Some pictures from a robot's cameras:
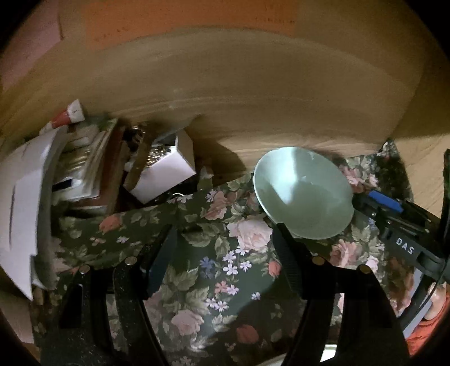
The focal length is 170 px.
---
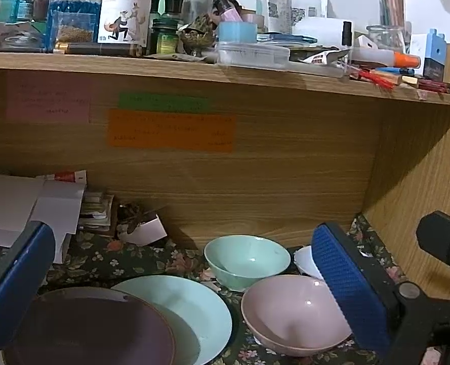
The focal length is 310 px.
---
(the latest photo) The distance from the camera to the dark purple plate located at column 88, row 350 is 32 centimeters.
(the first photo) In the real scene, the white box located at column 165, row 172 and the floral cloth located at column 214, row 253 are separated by 11 centimeters, point to point.
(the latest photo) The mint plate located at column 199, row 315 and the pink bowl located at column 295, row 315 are 14 centimeters apart.
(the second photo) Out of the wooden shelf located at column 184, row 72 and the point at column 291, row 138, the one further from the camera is the point at column 291, row 138.
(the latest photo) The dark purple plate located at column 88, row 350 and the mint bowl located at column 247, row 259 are 33 centimeters apart.
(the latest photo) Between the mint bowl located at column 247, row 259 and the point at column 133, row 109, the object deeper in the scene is the mint bowl located at column 247, row 259.
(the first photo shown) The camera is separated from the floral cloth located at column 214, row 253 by 19 centimeters.
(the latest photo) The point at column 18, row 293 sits 7 centimeters from the camera.
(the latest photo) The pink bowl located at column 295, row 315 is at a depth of 43 centimeters.
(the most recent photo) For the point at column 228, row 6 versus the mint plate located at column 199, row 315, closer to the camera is the point at column 228, row 6.
